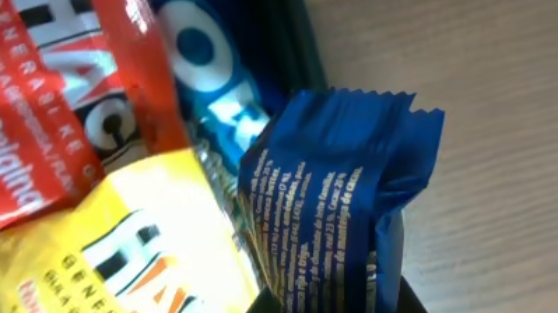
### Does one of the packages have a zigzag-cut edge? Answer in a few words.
Yes, one does.

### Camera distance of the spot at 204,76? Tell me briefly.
Roughly 14.5 centimetres.

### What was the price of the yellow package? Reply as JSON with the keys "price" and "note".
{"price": null, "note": "The photo doesn't show what the yellow package cost."}

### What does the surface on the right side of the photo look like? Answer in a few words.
A brownish, wood-like surface

